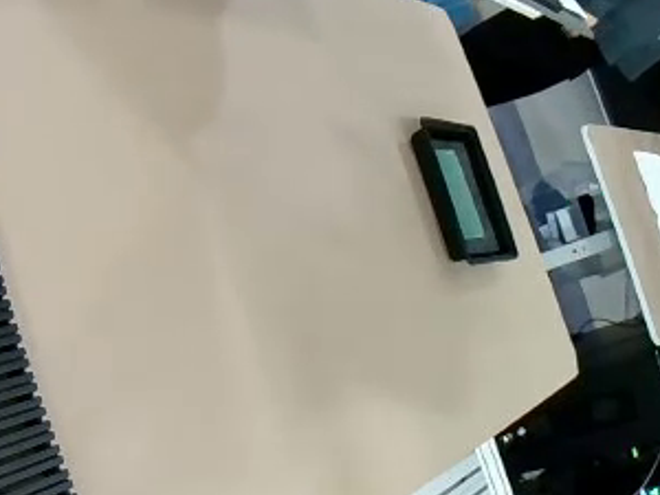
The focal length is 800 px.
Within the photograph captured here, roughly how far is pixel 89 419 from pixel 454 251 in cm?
53.8

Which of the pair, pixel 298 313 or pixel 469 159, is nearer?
pixel 298 313

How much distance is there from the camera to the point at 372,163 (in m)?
0.885

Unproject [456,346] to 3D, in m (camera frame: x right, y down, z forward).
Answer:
(0.142, 0.111, 0.886)

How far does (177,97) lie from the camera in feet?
2.249

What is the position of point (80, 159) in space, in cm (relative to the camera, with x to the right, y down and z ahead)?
(-18.8, -6.9, 58.2)

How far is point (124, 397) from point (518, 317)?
62.2cm

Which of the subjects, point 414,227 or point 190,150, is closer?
point 190,150

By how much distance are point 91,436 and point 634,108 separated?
439.1 cm

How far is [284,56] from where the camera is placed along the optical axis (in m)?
0.829

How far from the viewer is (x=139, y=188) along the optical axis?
619 mm

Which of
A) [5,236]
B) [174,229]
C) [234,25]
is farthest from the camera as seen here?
[234,25]

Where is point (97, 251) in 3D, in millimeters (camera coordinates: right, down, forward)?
(-169, 0, 566)

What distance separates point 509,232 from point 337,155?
0.306m

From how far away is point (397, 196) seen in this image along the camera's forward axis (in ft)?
2.945

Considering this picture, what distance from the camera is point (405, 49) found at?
1.045m

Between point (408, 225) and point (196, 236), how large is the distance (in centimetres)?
31.9

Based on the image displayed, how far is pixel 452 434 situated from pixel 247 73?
16.80 inches

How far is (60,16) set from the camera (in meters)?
0.611

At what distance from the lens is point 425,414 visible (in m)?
0.797

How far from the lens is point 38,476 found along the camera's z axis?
441 millimetres

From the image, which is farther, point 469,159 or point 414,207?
point 469,159

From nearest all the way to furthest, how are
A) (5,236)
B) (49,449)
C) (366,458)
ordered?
(49,449), (5,236), (366,458)
